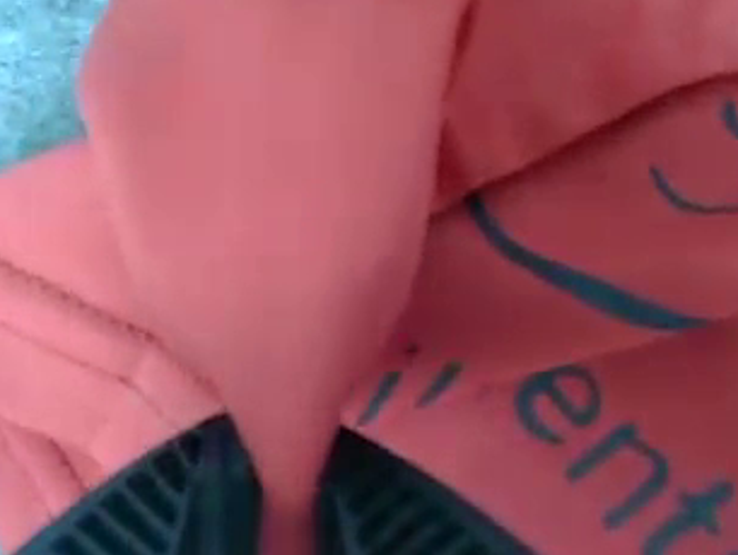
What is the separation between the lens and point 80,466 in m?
0.160

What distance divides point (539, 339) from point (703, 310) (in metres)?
0.022

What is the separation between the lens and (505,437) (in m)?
0.149

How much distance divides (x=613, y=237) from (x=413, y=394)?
0.115 feet

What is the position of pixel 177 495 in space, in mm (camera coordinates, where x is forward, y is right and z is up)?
(112, -20, -22)

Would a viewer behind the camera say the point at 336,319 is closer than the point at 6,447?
Yes

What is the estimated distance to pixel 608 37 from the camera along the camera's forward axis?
14.6 centimetres

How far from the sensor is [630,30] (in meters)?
0.146

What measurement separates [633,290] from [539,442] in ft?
0.080

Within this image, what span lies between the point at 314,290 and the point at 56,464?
60 mm

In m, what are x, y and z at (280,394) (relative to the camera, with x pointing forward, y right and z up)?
(0.125, -0.010, -0.013)

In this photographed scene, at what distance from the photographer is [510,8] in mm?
145

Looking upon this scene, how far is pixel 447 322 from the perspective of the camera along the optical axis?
15.2 cm

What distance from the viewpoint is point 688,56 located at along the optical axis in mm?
147

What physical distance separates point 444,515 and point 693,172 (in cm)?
6.8

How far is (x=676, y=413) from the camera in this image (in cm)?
14.7

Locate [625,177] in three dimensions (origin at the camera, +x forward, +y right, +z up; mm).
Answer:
(152, 36, 14)

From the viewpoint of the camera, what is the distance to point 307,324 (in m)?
0.125

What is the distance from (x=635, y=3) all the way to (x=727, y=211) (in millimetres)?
31
